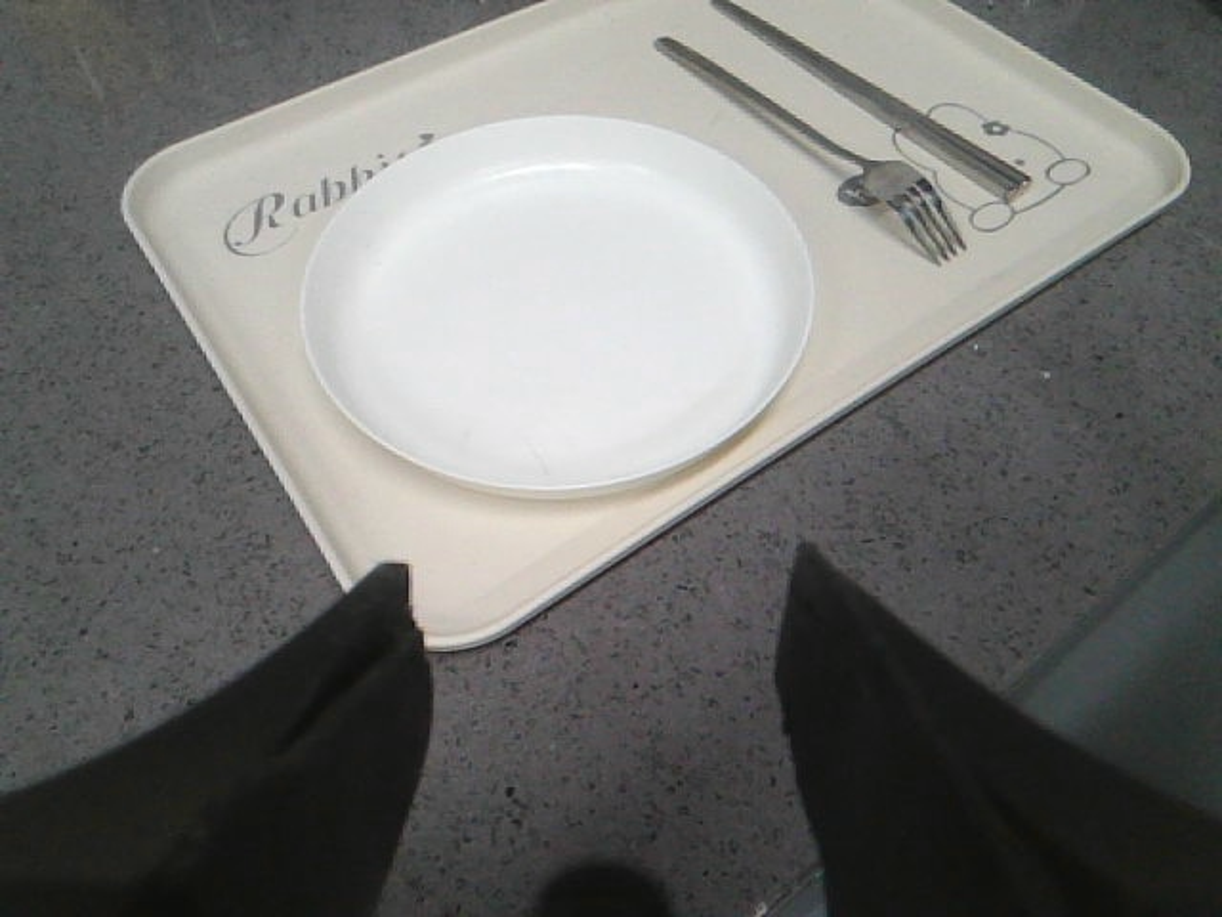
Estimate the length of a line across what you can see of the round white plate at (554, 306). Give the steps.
True span ~ 18.1 cm
Opposite edges: (302, 306), (812, 306)
Span in pixels = 812 - 302 = 510 px
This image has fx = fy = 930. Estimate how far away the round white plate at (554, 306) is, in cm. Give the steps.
Distance from the camera = focal length * true span / span in pixels = 930 * 18.1 / 510 = 33.0 cm
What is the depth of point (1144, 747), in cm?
25.9
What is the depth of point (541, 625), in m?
0.28
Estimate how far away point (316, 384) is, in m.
0.34
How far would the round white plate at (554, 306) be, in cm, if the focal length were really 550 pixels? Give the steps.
Distance from the camera = focal length * true span / span in pixels = 550 * 18.1 / 510 = 19.5 cm
